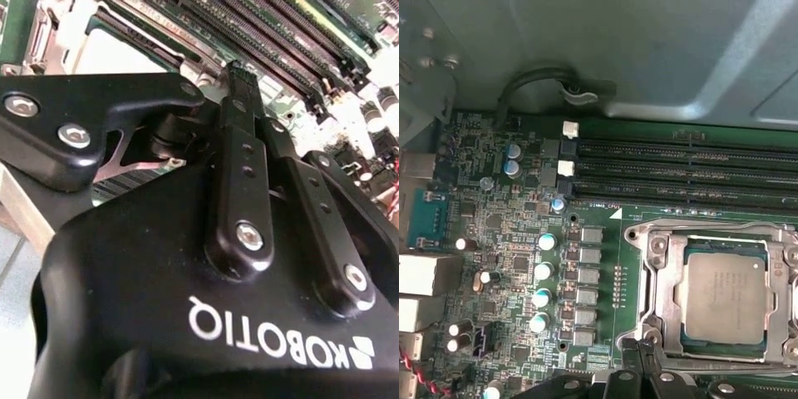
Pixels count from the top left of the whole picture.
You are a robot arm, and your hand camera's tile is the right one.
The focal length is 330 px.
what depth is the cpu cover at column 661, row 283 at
~166 millimetres
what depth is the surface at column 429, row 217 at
~174 millimetres
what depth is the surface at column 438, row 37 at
~120 millimetres
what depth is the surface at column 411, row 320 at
~146 millimetres
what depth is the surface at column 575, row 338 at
~163 millimetres
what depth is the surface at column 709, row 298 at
~163 millimetres
